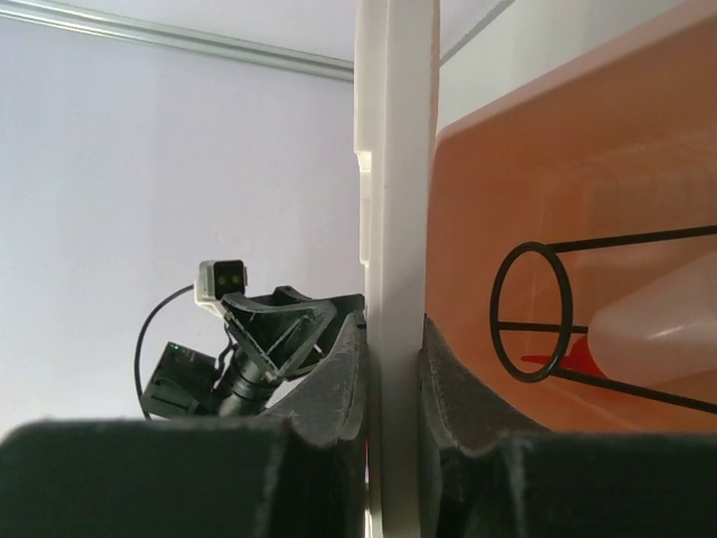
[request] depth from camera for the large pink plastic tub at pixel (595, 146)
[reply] 0.320 m
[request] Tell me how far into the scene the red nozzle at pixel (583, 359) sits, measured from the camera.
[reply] 0.369 m
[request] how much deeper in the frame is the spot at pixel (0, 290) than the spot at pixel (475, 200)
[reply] 0.409 m
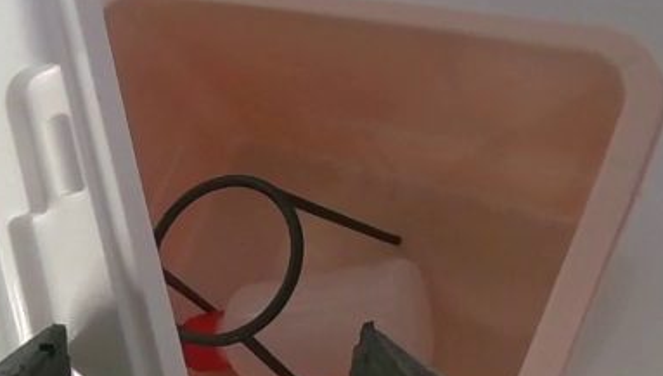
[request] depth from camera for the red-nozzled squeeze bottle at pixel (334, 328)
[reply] 0.420 m
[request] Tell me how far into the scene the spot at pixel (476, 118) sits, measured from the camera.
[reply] 0.386 m
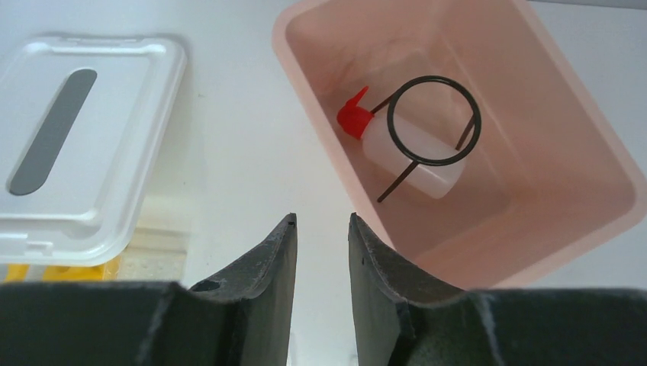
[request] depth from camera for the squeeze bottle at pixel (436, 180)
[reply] 0.351 m
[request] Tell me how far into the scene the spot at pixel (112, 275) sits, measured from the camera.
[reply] 0.376 m
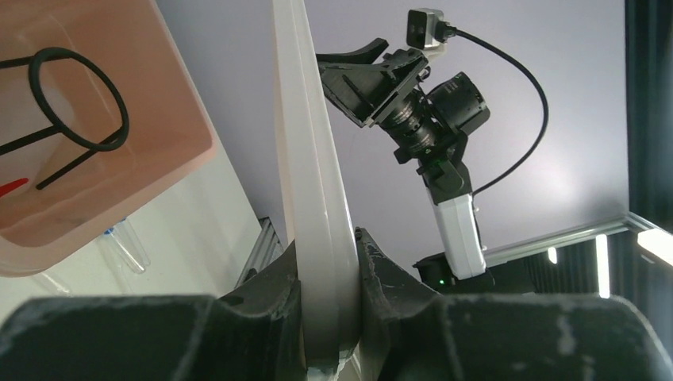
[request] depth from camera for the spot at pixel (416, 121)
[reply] 0.422 m
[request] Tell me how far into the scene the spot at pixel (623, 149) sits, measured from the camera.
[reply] 0.845 m
